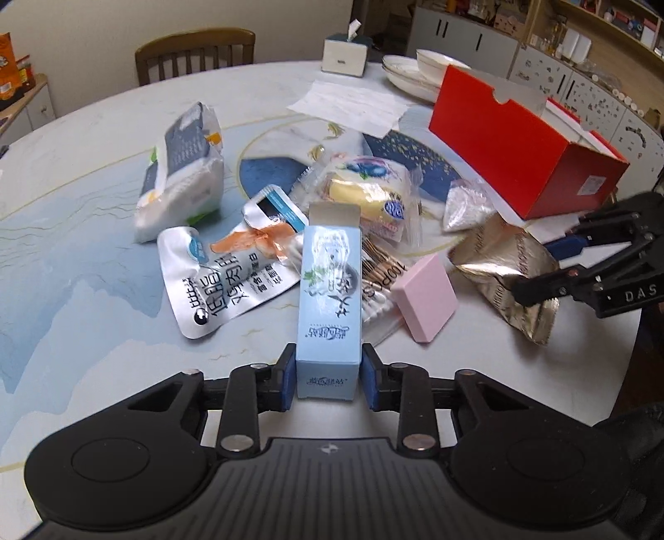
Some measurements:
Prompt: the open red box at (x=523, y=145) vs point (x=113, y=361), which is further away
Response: The open red box at (x=523, y=145) is more distant.

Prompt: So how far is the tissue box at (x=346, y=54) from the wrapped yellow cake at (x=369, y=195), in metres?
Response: They're about 0.469 metres apart.

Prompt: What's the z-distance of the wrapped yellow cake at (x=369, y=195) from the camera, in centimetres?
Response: Close to 21.5 centimetres.

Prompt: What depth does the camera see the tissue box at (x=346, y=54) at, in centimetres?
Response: Roughly 49.5 centimetres.

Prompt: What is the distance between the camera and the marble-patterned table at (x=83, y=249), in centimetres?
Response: Somewhere near 20.0 centimetres.

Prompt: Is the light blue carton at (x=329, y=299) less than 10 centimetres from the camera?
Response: no

